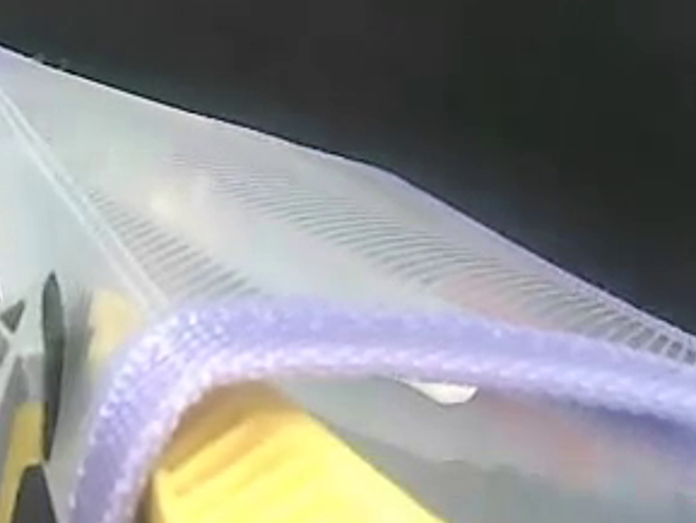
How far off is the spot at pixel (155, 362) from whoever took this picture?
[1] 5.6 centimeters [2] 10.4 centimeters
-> 2
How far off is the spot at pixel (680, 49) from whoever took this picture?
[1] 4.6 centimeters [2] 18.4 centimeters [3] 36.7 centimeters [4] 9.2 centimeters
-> 3
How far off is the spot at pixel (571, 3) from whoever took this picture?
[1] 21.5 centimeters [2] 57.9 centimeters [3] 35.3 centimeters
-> 3
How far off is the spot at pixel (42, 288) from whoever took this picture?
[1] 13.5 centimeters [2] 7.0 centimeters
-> 1
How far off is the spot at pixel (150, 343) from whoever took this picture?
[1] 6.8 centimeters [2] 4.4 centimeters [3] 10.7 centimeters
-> 3
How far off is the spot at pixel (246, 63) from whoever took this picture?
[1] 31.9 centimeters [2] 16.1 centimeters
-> 1
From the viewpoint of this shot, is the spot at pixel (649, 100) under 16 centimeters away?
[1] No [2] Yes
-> 1
